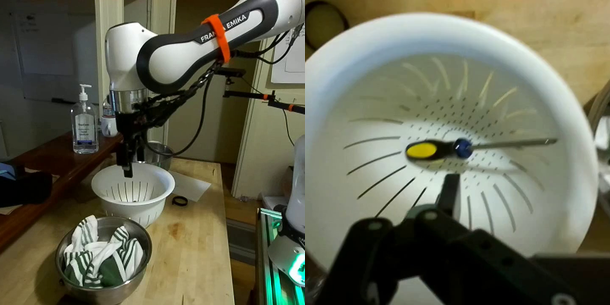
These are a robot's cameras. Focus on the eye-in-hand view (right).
Input: How far into the scene is the spot at column 596, row 289, counting from the camera? Answer in a sentence.
Output: Looking through the camera, the spot at column 596, row 289 is about 3.1 in away.
Input: Which is farther out, the spot at column 428, row 41 or the screwdriver at column 439, row 149? Answer in a sentence.
Output: In terms of distance to the camera, between the spot at column 428, row 41 and the screwdriver at column 439, row 149 the larger belongs to the screwdriver at column 439, row 149.
Input: camera to the spot at column 346, row 124 distance pls
Answer in a sentence.
Output: The spot at column 346, row 124 has a depth from the camera of 12.6 in.
Input: At what distance from the camera does the spot at column 374, row 18 appear? Answer in a sentence.
Output: The depth of the spot at column 374, row 18 is 14.8 in.
Input: What's the range from the camera to the spot at column 564, row 53? Answer in a sentence.
Output: The distance between the lens and the spot at column 564, row 53 is 14.0 in.
Input: Measure the screwdriver at column 439, row 149 to the spot at column 346, row 216, straight line. Answer in a sentence.
Output: Measured point to point, the screwdriver at column 439, row 149 and the spot at column 346, row 216 are 4.5 in apart.
